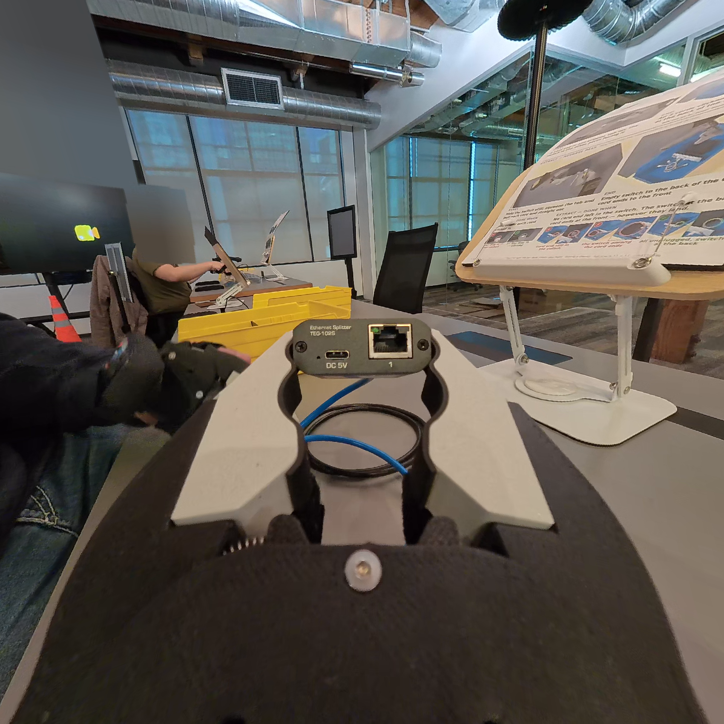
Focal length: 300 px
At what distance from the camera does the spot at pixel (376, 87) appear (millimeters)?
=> 4385
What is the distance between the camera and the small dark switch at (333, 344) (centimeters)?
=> 11.5
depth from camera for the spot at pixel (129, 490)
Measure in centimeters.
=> 6.5
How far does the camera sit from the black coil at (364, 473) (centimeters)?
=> 28.1
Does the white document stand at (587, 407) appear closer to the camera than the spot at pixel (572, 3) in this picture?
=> Yes.
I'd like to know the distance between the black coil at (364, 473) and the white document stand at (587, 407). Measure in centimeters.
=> 29.4
